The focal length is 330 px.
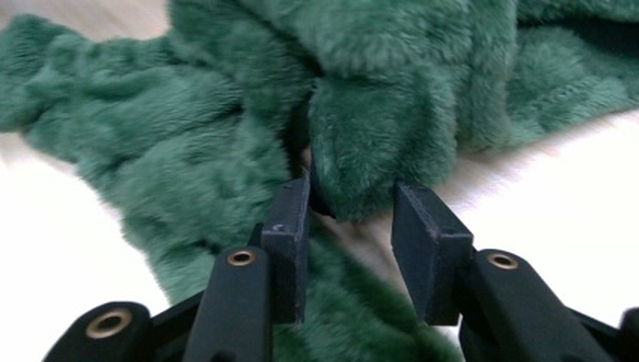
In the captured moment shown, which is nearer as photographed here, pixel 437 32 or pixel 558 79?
pixel 437 32

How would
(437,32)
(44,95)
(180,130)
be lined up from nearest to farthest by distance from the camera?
(437,32) → (180,130) → (44,95)

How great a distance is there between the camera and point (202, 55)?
12.8cm

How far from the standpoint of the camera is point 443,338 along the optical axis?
0.295 feet

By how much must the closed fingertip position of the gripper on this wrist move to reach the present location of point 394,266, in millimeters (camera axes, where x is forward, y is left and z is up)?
(3, -18, -24)

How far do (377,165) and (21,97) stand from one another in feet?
0.524

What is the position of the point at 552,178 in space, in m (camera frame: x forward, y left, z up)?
(0.123, -0.088, 0.001)

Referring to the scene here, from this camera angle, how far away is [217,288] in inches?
2.22

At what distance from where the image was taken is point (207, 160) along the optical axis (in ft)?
0.384

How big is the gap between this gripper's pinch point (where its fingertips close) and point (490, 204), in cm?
5.6

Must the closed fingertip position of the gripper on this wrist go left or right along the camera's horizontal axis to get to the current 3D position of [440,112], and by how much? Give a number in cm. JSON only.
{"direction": "right", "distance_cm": 2.9}

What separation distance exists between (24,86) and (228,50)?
10.0cm

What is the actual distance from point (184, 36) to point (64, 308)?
11.4 cm

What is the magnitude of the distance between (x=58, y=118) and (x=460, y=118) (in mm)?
165

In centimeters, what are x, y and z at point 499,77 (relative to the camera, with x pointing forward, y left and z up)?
(10.8, -6.0, 3.4)

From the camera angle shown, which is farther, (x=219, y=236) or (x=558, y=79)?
(x=558, y=79)

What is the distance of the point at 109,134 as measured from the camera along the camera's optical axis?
0.393ft

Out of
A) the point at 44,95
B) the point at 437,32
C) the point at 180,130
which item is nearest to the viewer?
the point at 437,32

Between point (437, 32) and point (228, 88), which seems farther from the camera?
point (228, 88)

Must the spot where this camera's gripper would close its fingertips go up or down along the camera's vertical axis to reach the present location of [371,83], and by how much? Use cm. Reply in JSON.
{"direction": "up", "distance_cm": 3.8}

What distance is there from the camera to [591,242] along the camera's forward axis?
11.2cm

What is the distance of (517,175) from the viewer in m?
0.125

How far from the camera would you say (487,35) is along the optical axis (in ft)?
0.336

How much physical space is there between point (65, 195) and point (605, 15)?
0.241 meters

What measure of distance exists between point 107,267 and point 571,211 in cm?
17.6

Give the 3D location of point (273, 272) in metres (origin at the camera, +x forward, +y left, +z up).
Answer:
(0.067, 0.009, -0.019)

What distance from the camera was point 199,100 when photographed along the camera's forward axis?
122 mm
